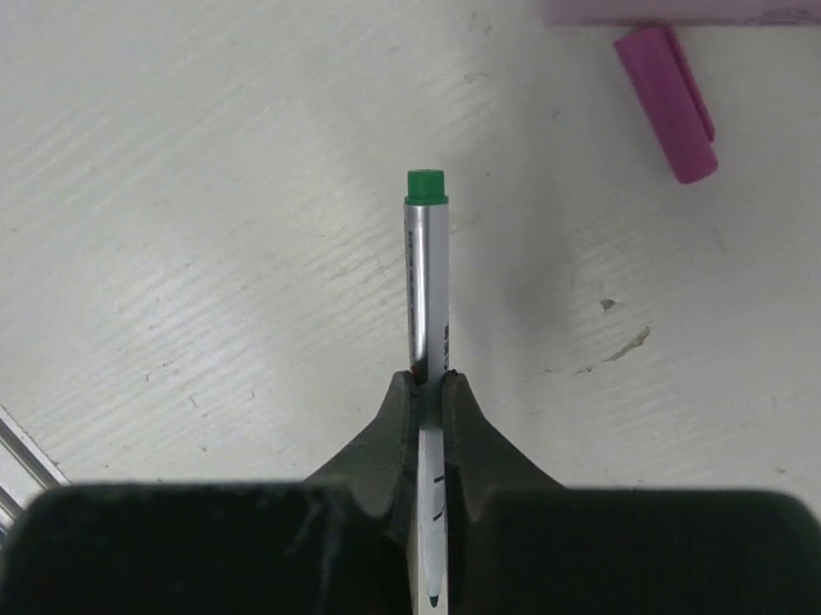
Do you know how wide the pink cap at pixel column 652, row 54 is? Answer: 1.5 cm.
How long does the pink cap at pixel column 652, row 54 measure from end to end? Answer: 4.1 cm.
